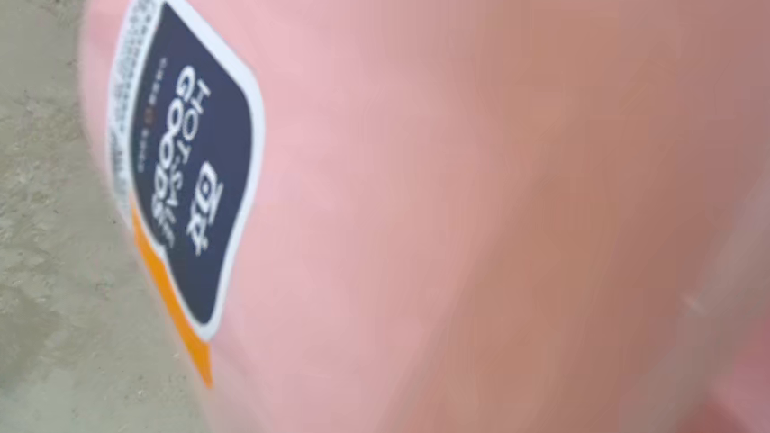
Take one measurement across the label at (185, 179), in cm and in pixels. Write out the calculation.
Actual size ≈ 5.3 cm
Edge pixels: (185, 2), (185, 344)
Size in pixels = 344 − 2 = 342 px
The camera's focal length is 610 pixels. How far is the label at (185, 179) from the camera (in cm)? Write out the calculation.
Depth = focal length × actual size ÷ size in pixels = 610 × 5.3 ÷ 342 = 9.5 cm
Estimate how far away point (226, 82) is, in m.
0.088
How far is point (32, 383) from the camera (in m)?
0.263
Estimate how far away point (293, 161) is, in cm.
7.7
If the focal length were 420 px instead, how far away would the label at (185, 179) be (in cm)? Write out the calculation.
Depth = focal length × actual size ÷ size in pixels = 420 × 5.3 ÷ 342 = 6.5 cm
